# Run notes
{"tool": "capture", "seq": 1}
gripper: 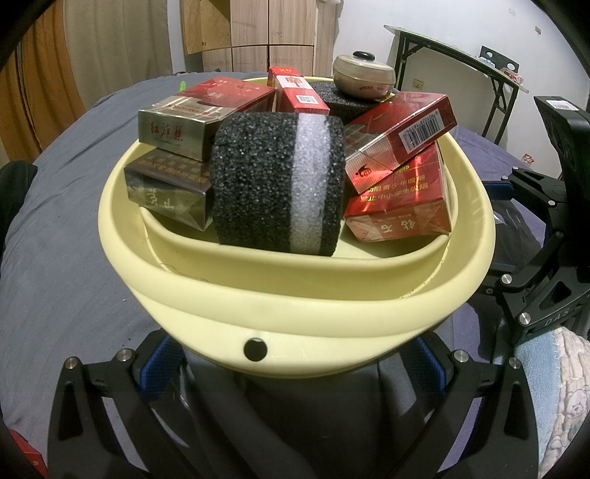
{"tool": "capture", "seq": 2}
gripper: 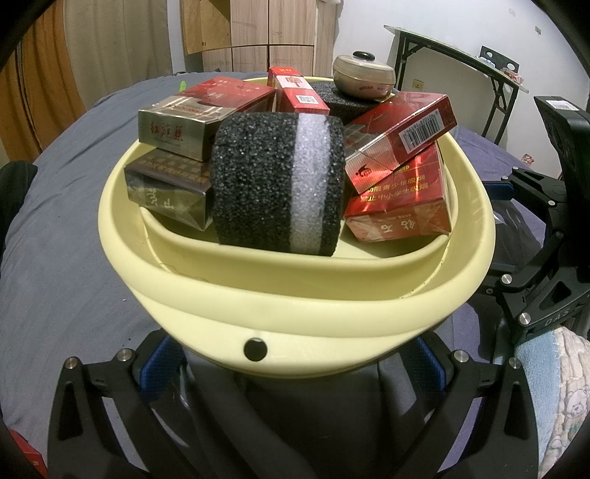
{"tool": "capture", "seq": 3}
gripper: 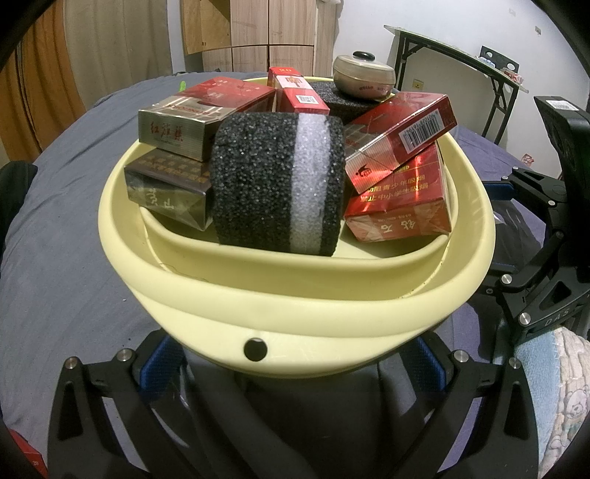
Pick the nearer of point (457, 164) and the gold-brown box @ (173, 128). The gold-brown box @ (173, 128).
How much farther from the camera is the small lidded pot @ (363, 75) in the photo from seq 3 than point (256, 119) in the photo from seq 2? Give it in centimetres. 4.9 cm.
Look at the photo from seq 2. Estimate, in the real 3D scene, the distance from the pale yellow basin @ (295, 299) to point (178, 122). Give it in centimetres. Roughly 11.2 cm.
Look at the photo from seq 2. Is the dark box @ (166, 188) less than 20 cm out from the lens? Yes.
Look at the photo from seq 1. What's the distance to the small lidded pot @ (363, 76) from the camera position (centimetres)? Roughly 13.1 cm.
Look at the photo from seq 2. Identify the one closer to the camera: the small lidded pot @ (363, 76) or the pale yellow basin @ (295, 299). The pale yellow basin.
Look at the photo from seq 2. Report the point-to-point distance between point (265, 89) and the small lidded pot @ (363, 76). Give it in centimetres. Roughly 7.9 cm.
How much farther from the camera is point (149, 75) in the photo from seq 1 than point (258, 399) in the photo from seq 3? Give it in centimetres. 106.0 cm.
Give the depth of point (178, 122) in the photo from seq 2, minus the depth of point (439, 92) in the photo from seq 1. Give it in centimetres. -122.7 cm.
